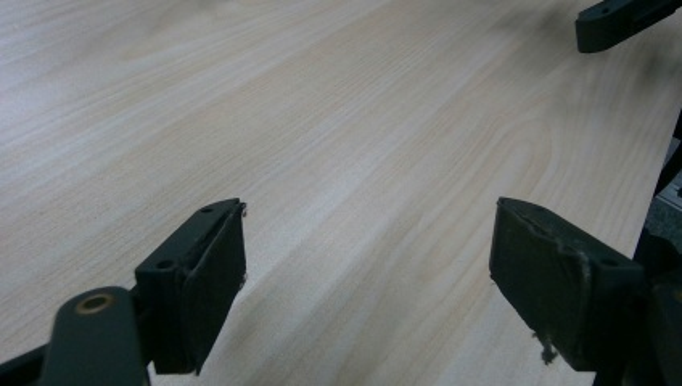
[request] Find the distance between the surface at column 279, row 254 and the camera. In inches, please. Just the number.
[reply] 5.0
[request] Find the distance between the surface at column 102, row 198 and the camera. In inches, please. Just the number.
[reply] 5.1
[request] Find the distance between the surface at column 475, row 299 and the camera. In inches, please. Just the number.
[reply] 5.1
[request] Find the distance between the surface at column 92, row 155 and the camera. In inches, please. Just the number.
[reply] 5.5
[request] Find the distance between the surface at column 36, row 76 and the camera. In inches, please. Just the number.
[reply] 6.2
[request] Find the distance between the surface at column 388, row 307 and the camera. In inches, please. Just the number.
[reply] 4.9
